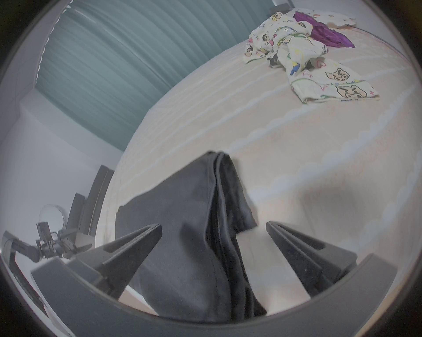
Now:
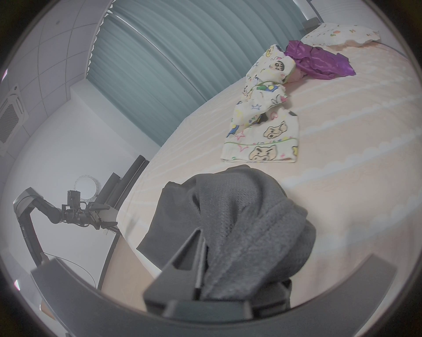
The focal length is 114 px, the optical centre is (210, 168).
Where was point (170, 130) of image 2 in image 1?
[132, 129]
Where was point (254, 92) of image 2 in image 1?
[295, 39]
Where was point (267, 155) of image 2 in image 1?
[357, 93]
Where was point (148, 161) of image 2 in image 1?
[112, 170]
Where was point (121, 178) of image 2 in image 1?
[86, 197]
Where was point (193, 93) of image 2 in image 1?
[156, 82]
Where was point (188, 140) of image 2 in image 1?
[178, 115]
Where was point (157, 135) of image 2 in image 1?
[117, 139]
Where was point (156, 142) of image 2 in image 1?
[118, 147]
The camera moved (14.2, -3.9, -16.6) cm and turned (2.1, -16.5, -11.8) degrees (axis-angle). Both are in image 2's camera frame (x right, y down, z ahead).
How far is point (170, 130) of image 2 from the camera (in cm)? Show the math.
Match in image 1: (132, 129)
Lens distortion: too large to triangulate
Depth ~ 213.4 cm
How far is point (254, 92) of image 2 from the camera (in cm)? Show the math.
Match in image 1: (295, 39)
Lens distortion: too large to triangulate
Depth ~ 21.8 cm
